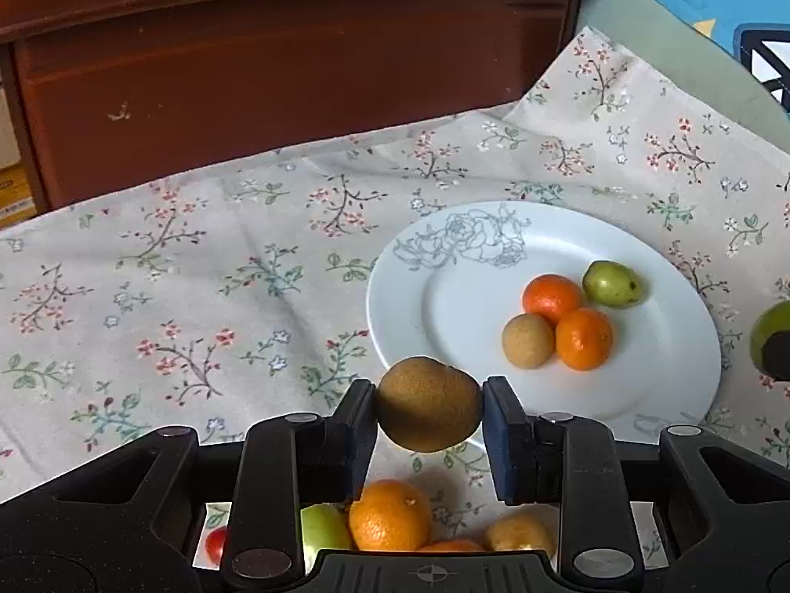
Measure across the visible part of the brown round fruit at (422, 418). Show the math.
Actual size ≈ 2.4 cm
Opposite edges: (408, 450), (446, 365)
Size in pixels = sqrt((446 - 408)^2 + (450 - 365)^2) = 93 px
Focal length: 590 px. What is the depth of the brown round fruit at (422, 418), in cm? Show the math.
Depth = focal length * actual size / size in pixels = 590 * 2.4 / 93 = 15.2 cm
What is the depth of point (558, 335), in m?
0.297
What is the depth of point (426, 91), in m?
0.455
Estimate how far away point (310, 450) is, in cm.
10.8
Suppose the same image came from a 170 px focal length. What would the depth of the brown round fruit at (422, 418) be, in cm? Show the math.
Depth = focal length * actual size / size in pixels = 170 * 2.4 / 93 = 4.4 cm
